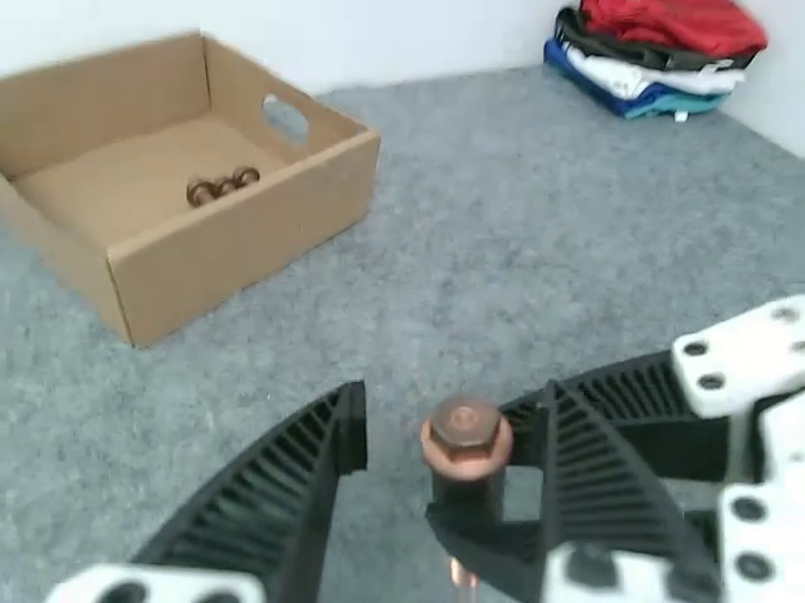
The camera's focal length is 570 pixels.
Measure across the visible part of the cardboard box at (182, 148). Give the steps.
True size ≈ 20.0 cm
Opposite edges: (28, 239), (290, 85)
Apparent size = sqrt((290 - 28)^2 + (239 - 85)^2) = 304 px
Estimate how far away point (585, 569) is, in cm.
7.4
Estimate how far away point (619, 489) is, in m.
0.089
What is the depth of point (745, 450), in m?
0.129
